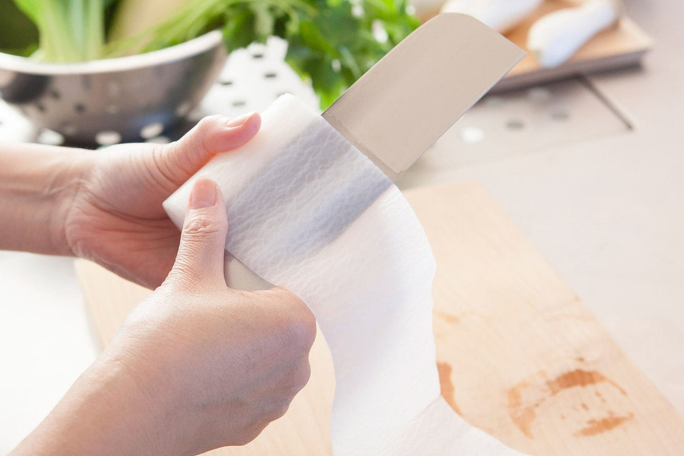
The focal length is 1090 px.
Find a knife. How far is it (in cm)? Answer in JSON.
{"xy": [404, 104], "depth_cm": 56.1}
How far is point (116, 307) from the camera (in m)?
0.700
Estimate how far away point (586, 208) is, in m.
0.789
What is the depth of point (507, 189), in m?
0.812
